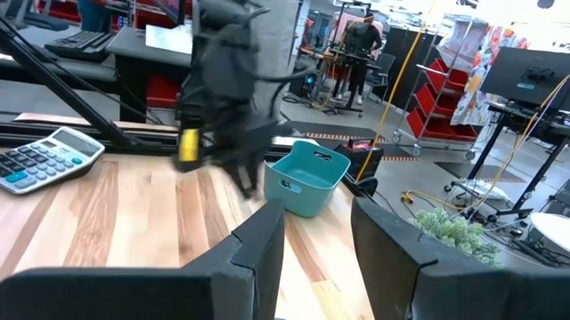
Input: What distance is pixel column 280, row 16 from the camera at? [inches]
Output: About 85.2 in
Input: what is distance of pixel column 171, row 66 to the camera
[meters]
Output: About 0.919 m
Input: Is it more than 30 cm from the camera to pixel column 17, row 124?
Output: Yes
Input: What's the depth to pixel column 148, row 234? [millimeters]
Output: About 429 mm
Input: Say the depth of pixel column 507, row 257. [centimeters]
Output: About 219.2 cm
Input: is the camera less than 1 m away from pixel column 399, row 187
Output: No
